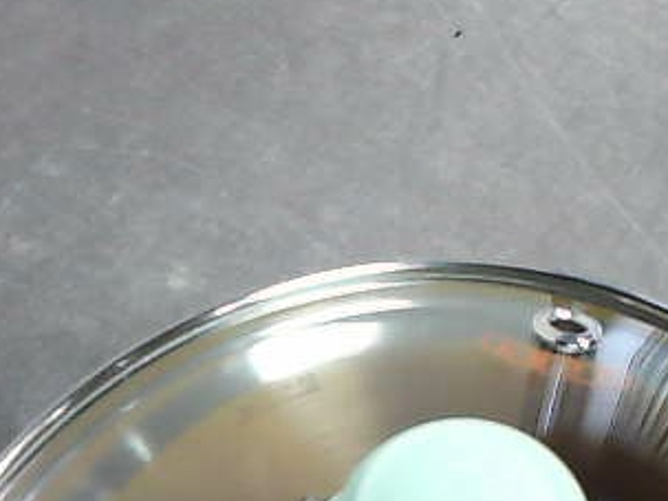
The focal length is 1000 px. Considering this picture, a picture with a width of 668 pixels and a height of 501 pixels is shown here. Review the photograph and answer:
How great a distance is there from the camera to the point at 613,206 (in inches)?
15.67

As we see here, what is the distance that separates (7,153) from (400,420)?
31.2 centimetres

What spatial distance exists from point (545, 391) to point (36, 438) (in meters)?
0.08

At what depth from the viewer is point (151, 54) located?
0.48 m

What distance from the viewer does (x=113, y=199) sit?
418 mm

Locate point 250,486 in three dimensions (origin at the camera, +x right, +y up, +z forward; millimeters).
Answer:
(-14, -39, 165)

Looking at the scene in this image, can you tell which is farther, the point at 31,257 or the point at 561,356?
the point at 31,257

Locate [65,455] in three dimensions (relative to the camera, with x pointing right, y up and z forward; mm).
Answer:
(-42, -32, 164)

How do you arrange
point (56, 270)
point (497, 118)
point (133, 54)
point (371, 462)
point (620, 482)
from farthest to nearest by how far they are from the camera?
point (133, 54)
point (497, 118)
point (56, 270)
point (620, 482)
point (371, 462)

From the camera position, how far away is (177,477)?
0.17 metres

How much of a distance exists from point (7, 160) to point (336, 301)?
0.29 metres

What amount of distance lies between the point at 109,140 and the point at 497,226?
168 millimetres

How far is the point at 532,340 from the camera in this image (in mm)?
173

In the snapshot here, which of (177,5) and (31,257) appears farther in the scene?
(177,5)

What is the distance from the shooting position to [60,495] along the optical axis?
0.16 meters

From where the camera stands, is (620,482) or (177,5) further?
(177,5)

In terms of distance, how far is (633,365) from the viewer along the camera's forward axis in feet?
0.55

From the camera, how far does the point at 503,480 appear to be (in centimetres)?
11.2

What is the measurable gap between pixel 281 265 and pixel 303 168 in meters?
0.05

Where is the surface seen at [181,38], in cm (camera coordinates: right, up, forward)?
(-6.9, 9.8, 48.4)

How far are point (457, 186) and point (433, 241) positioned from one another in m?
0.03

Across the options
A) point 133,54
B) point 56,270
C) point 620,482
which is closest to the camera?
point 620,482

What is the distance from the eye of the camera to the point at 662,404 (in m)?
0.16
